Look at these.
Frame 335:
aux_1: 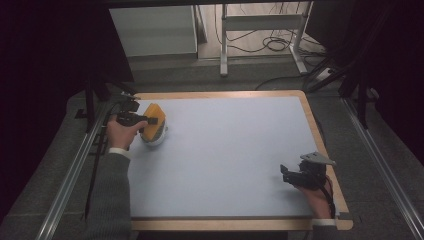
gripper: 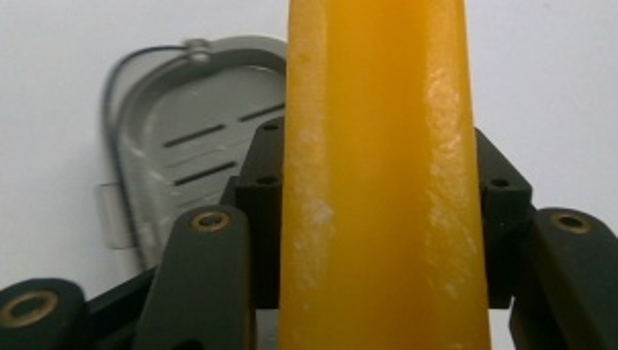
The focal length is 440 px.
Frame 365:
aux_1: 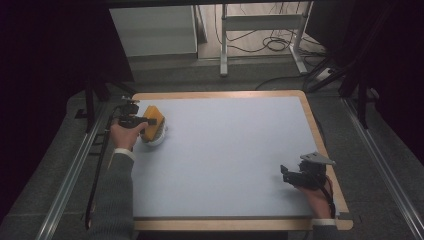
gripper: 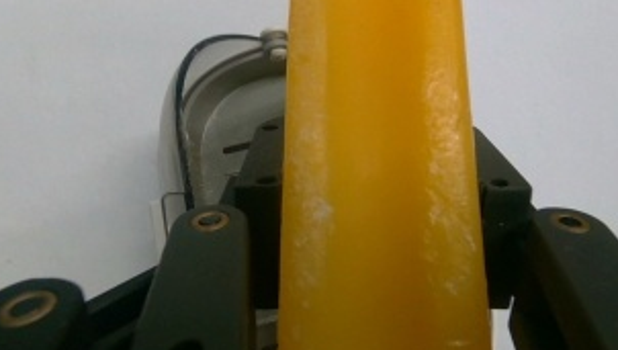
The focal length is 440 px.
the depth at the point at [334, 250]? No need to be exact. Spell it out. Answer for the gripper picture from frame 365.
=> Three inches
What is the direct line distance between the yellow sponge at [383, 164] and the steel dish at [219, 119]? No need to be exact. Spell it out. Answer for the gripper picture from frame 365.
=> Four inches
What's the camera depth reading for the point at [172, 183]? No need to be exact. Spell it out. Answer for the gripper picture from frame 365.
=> Five inches
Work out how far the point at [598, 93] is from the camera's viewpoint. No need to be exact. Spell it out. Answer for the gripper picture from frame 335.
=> Eleven inches
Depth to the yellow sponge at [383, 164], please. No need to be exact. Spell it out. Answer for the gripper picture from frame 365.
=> Three inches
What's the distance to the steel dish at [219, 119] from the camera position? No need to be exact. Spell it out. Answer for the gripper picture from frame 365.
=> Six inches
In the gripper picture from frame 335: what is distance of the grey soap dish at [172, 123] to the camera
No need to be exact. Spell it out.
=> Seven inches
